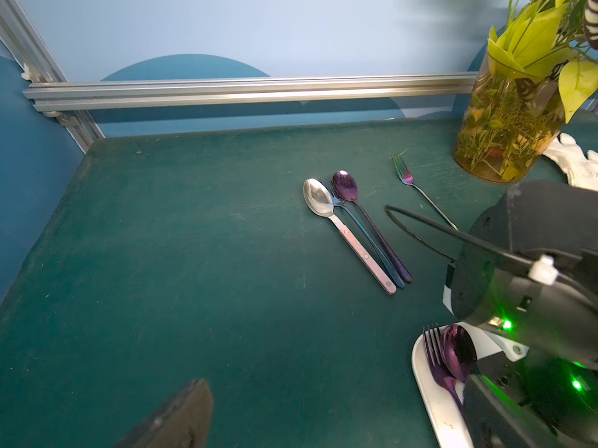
Question: Which of the gripper's sides, right or left, faces the fork at (403, 173) from the wrist camera's view?
Answer: right

Question: Relative to the fork at (403, 173), is a leftward gripper move in the camera view a move away from or toward it?
Answer: away from

